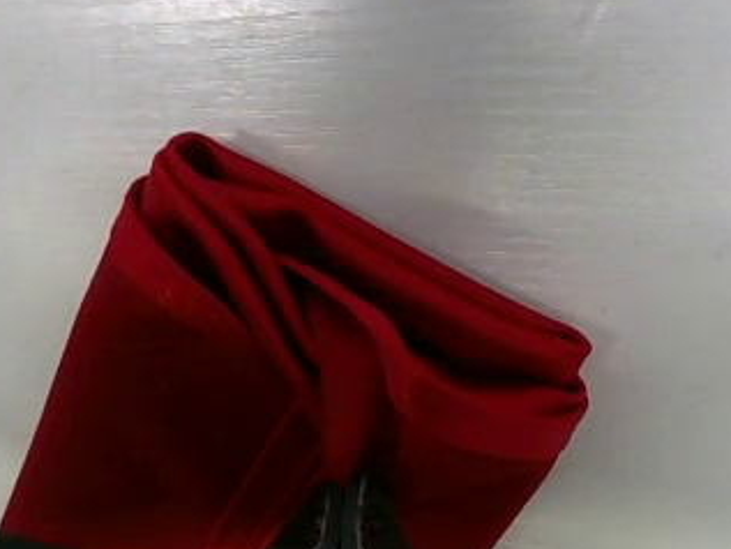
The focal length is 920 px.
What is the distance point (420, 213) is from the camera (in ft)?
0.505

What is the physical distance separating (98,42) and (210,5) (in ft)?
0.078

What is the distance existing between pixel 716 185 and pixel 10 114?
0.127 m

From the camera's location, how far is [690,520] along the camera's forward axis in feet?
0.497

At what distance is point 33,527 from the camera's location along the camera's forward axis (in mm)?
176

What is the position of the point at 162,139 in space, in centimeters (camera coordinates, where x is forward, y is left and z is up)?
(16.8, 3.6, 2.4)

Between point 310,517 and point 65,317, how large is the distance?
8.8cm

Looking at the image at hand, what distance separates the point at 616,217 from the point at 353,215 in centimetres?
4.3

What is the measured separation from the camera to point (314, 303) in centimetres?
14.9

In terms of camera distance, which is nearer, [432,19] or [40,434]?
[432,19]

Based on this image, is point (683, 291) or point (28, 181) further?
point (28, 181)

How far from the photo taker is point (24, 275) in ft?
0.615

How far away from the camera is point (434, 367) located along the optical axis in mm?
144

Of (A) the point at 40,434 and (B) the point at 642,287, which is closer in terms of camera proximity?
(B) the point at 642,287

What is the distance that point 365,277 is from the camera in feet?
0.485

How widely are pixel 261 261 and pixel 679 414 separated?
0.238 ft

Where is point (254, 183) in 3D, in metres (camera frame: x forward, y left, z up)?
(0.156, 0.018, 0.015)

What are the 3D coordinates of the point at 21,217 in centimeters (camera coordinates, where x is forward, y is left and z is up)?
(18.4, 6.8, 1.1)

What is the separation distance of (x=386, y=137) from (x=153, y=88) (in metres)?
0.044

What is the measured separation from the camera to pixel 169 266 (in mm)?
154

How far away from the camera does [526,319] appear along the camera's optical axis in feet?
0.481
